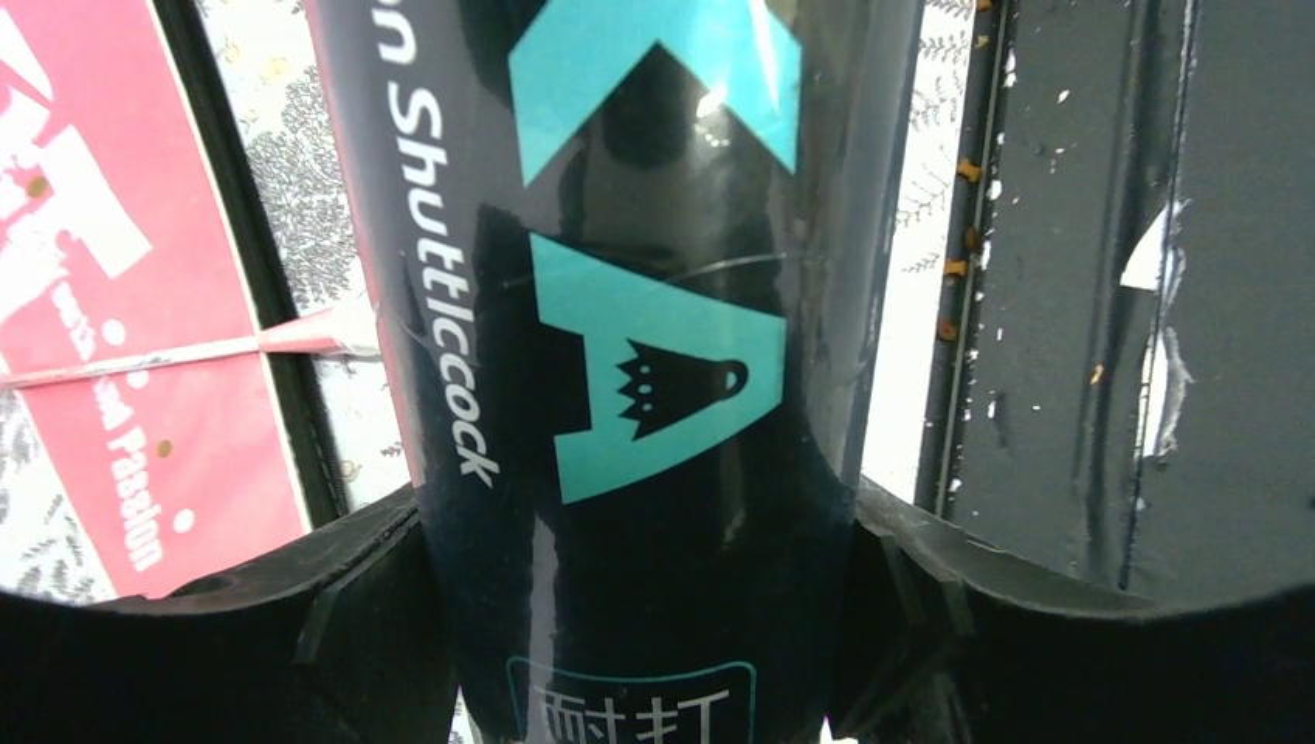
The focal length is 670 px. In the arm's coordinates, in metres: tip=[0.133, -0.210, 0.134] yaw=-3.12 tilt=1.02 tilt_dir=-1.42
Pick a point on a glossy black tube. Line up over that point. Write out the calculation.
Glossy black tube: at (622, 158)
Where the gripper would land: (651, 463)
Offset right in the image ≈ 0.019 m (as if seen from straight overhead; perspective puts the point's pixel left of the landing spot)
Offset up in the image ≈ 0.025 m
Image right, in the arm's axes = (cos(yaw), sin(yaw)) = (cos(-3.12), sin(-3.12)) = (-1.000, -0.022)
Image up, in the arm's axes = (-sin(yaw), cos(yaw)) = (0.022, -1.000)
Move = offset right * image right + offset up * image up = 0.019 * (-1.000, -0.022) + 0.025 * (0.022, -1.000) = (-0.018, -0.025) m
New position = tip + move = (0.133, -0.210) + (-0.018, -0.025) = (0.115, -0.235) m
Length of the move = sqrt((-0.018)^2 + (-0.025)^2) = 0.031 m
Lined up before moving (within 0.02 m)? 0.031 >= 0.02, so no
